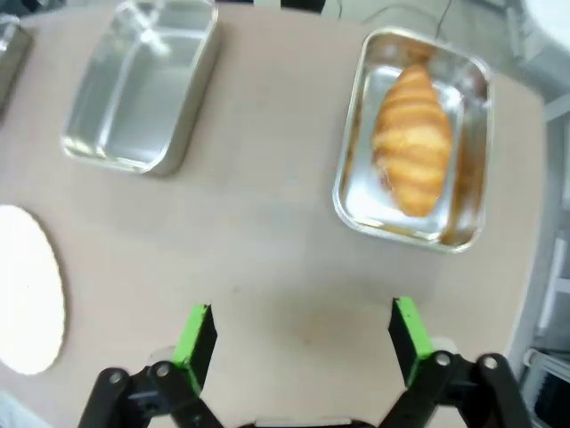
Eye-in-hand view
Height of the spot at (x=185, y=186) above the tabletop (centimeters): 0.0
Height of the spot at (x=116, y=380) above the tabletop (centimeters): 20.9
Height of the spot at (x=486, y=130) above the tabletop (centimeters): 5.0
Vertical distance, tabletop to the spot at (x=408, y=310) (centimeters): 16.9
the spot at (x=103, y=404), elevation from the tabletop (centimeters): 21.9
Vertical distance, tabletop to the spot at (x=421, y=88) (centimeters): 4.1
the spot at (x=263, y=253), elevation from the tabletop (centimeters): 0.0
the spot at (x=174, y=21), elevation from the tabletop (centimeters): 2.0
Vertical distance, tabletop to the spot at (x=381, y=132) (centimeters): 3.2
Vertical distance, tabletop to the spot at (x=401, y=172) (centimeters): 3.5
